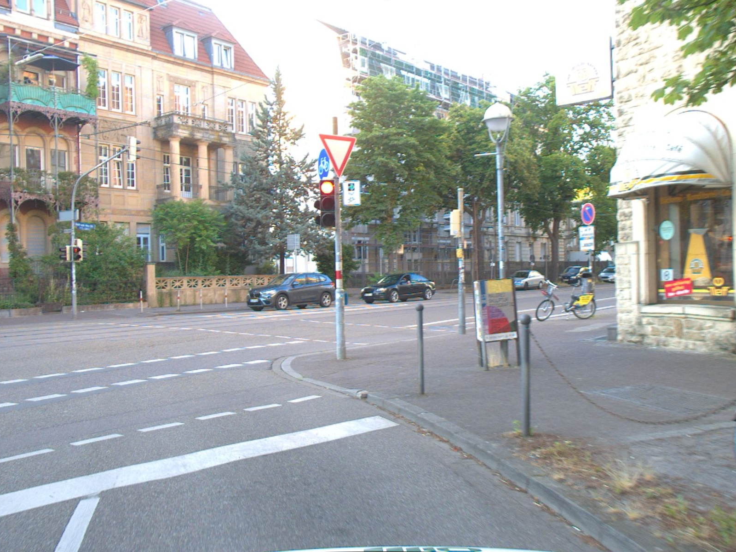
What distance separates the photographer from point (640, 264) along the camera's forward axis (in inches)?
482

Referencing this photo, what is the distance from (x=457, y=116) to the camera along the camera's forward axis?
170 ft

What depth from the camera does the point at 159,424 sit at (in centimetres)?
783

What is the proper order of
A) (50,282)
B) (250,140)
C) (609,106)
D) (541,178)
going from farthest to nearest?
1. (541,178)
2. (250,140)
3. (50,282)
4. (609,106)

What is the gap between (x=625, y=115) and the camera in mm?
12464

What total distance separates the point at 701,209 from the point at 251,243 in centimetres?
3143

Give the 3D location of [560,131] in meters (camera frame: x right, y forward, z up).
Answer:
(15.04, 57.51, 10.71)

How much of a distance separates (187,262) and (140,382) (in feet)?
96.3

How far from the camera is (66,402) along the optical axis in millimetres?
9442

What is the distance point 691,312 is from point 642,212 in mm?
1913

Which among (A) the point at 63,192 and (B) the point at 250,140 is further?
(B) the point at 250,140

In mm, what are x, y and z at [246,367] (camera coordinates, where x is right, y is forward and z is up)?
(-2050, 12622, -1480)

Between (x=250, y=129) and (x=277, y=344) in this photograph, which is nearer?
(x=277, y=344)

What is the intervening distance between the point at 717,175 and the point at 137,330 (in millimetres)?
16473

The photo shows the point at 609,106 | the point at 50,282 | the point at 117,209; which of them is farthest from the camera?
the point at 117,209

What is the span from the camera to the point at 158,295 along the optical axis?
36186 millimetres

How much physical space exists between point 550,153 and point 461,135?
40.9 ft

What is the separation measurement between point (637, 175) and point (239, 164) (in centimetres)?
3997

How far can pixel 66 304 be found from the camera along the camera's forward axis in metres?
33.1

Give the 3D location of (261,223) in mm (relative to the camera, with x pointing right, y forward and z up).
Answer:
(-5895, 41475, 2774)

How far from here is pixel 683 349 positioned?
11389mm

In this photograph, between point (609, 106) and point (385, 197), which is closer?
point (609, 106)

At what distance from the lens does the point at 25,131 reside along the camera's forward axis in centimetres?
3728
